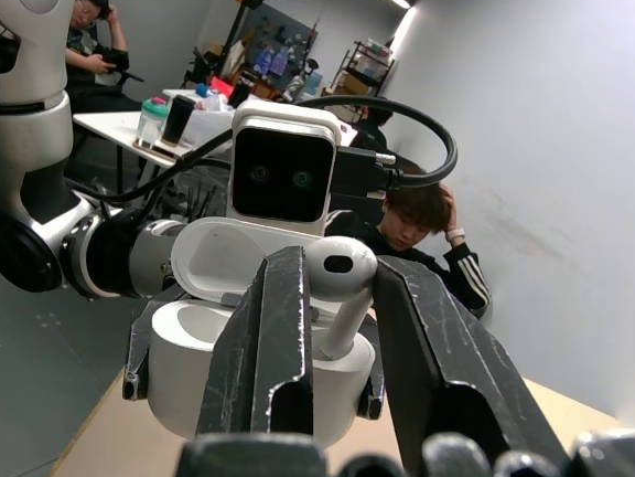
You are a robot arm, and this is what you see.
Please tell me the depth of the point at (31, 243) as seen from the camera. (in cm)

28.6 cm

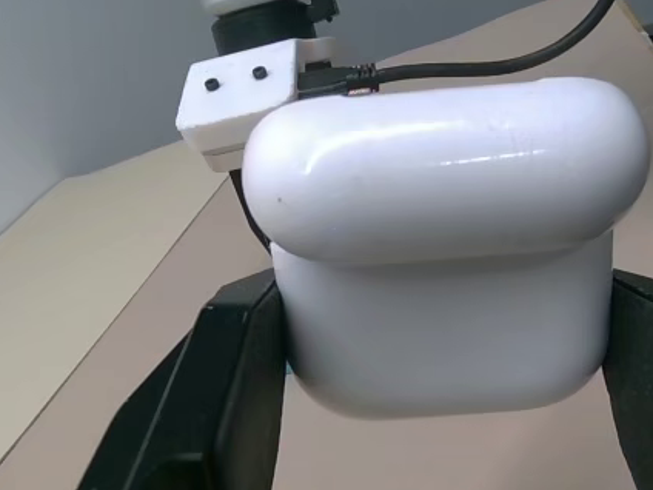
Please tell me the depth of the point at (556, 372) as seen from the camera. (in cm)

8.4 cm

